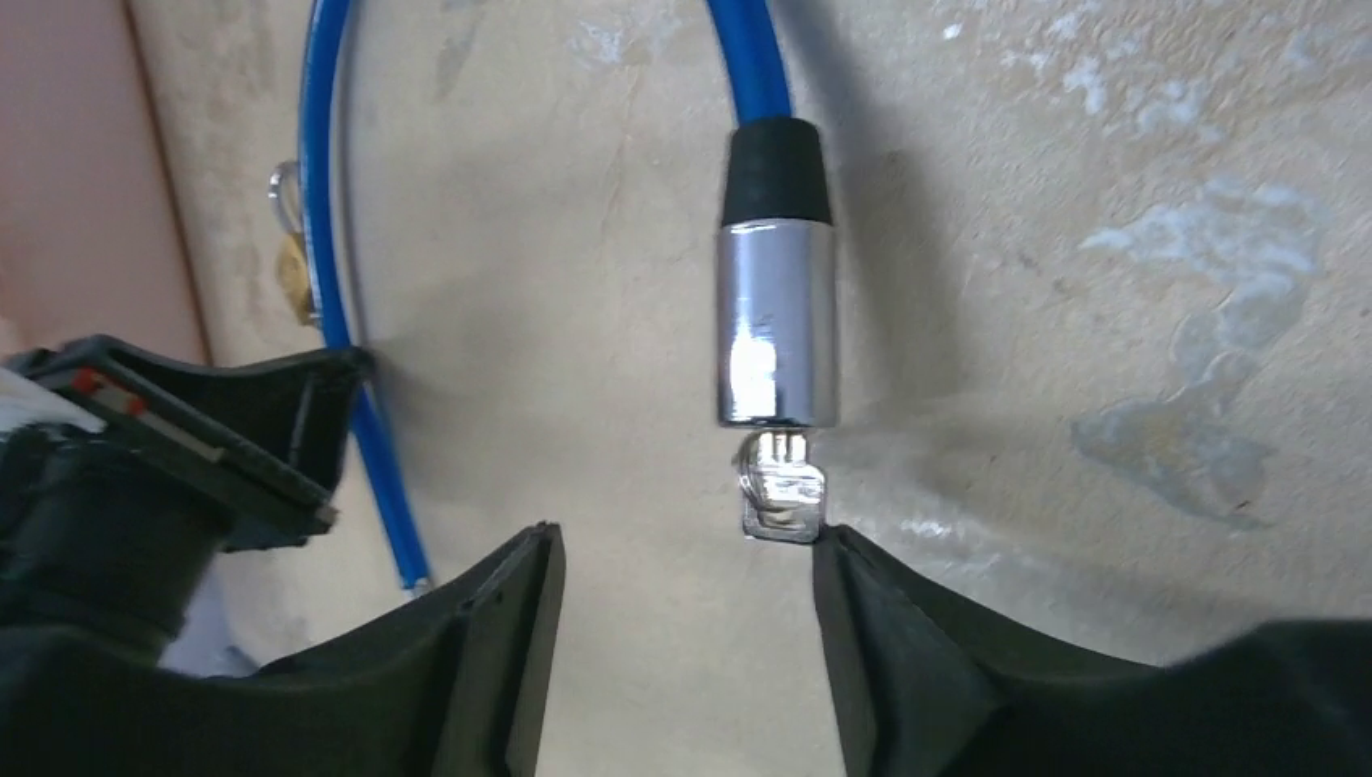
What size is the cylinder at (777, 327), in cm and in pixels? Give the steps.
True span ~ 3.9 cm
Edges: (777, 219), (777, 428)
Span in pixels = 428 - 219 = 209 px
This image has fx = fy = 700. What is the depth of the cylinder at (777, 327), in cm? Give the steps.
Distance from the camera = focal length * true span / span in pixels = 700 * 3.9 / 209 = 13.1 cm
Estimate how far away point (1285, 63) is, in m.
0.106
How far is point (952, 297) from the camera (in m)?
0.147
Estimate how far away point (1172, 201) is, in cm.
11.9
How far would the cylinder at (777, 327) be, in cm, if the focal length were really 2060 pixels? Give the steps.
Distance from the camera = focal length * true span / span in pixels = 2060 * 3.9 / 209 = 38.4 cm
